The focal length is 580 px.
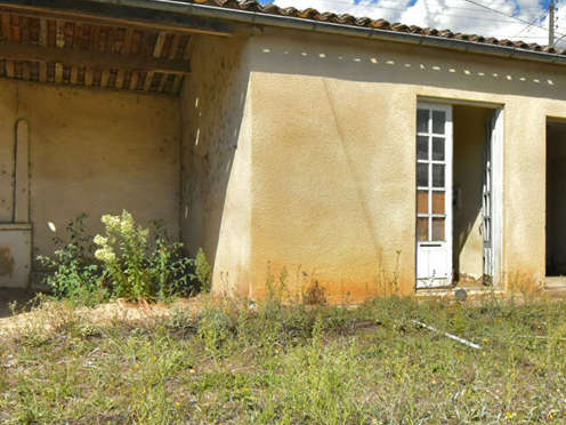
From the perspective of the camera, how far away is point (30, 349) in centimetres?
451

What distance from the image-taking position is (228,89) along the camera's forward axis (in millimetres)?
6668

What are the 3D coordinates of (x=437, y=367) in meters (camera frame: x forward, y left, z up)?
(3.76, -1.03, -1.03)

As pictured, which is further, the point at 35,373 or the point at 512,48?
the point at 512,48

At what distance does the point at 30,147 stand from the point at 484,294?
260 inches

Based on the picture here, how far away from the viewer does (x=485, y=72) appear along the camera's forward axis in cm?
707

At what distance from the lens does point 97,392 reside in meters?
3.49

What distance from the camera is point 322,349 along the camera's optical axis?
13.9 ft

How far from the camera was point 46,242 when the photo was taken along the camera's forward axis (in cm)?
876

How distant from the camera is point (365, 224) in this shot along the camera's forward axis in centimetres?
639

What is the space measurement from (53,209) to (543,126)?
697 cm

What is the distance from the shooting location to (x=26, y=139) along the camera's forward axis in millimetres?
8598

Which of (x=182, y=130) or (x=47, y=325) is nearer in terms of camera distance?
(x=47, y=325)

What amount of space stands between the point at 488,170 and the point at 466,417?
16.5ft

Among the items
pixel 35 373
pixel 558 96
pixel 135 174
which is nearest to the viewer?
pixel 35 373

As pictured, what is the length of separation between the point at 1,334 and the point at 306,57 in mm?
3994

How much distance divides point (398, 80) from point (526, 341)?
3372 millimetres

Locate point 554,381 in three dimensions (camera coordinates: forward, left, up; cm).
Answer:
(341, -165, -102)

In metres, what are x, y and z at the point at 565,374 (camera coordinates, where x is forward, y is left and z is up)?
(3.55, -1.79, -1.02)

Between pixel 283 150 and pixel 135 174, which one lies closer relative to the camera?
pixel 283 150

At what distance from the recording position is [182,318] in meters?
5.20

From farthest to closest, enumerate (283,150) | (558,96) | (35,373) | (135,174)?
(135,174) → (558,96) → (283,150) → (35,373)

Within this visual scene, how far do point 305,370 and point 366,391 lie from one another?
1.54ft
